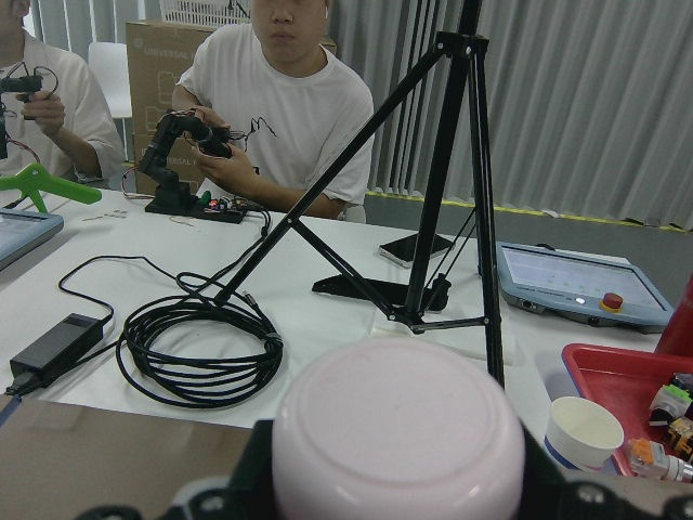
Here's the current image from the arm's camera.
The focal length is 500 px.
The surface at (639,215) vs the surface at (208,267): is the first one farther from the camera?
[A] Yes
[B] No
A
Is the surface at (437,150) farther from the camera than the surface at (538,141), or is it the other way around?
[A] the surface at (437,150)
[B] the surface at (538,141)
B
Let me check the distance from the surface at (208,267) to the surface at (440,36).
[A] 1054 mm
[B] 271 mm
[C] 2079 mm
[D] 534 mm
D
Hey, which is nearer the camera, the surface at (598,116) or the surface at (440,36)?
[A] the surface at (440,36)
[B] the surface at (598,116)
A
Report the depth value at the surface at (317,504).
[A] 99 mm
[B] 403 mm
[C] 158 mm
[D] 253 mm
A
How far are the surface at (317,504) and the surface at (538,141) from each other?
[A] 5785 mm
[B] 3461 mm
B
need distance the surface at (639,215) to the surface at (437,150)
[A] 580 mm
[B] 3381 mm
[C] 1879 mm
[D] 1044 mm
B
